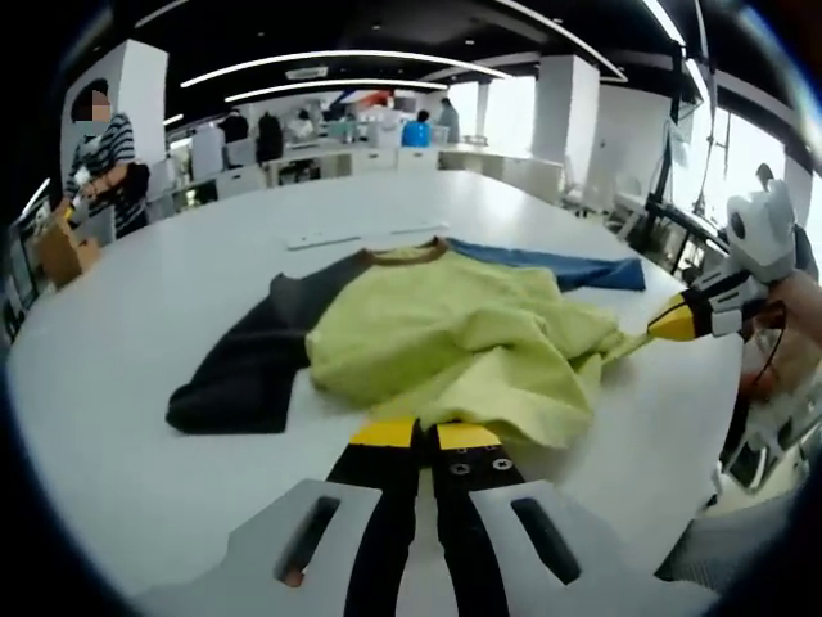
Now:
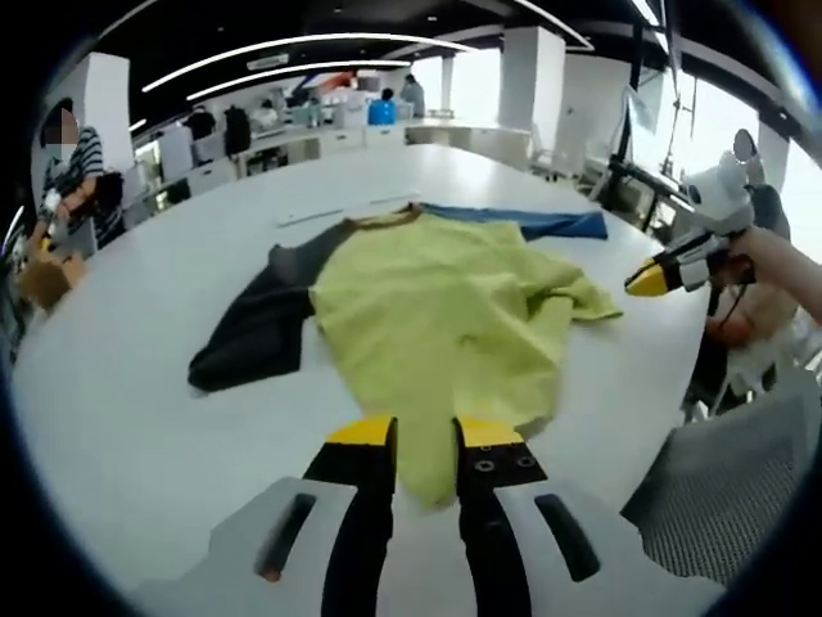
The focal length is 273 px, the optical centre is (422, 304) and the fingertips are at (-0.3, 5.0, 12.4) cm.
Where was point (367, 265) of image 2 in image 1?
[379, 309]
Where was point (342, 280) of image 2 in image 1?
[346, 327]
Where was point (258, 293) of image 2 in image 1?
[251, 330]
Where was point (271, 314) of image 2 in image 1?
[262, 357]
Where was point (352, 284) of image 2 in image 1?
[356, 334]
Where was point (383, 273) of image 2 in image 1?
[394, 323]
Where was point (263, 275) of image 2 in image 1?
[261, 308]
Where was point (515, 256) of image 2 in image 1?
[548, 311]
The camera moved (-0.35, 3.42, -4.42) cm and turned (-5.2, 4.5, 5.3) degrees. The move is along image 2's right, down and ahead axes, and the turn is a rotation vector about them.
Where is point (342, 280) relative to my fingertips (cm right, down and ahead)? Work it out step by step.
In image 1: (346, 327)
Lens distortion: small
Corrected for the turn = (346, 327) rotated by (5.2, -4.5, -5.3) degrees = (324, 311)
Shift in y = 311 - 280 = 31 px
Pixels from centre = 311 - 304 = 7 px
Depth = (focal length * move down - pixels from centre * move ahead) / shift = (273 * 3.42 - 7 * (-4.42)) / 31 = (933.66 - (-30.94)) / 31 = 964.6 / 31 = 31.1 cm
Right of the camera ~ -9.4 cm
Down from the camera ~ -2.7 cm
From the fingertips = (right, down, depth) - fingertips = (-9.4, -2.7, 31.1) - (-0.3, 5.0, 12.4) = (-9.1, -7.7, 18.7) cm
Between the fingers? no
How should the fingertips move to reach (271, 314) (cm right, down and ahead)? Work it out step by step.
In image 1: (262, 357)
Lens distortion: too large to triangulate
Depth by eye ~ 24.9 cm
Right of the camera ~ -15.4 cm
Down from the camera ~ 1.0 cm
From the fingertips = (right, down, depth) - fingertips = (-15.4, 1.0, 24.9) - (-0.3, 5.0, 12.4) = (-15.1, -4.0, 12.5) cm
Between the fingers? no
